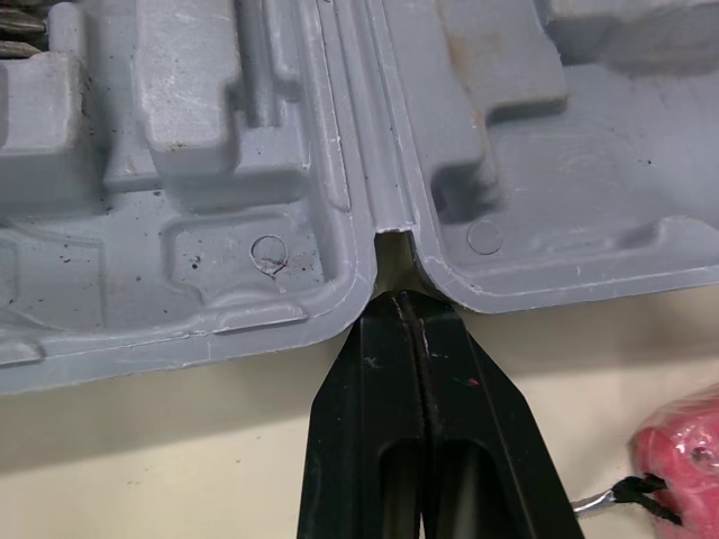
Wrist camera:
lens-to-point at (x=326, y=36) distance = 9 centimeters
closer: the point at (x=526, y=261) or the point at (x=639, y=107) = the point at (x=526, y=261)
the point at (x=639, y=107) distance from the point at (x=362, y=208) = 9 centimeters
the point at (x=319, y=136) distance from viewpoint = 9 centimeters
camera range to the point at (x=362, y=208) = 8 centimeters
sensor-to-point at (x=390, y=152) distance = 9 centimeters
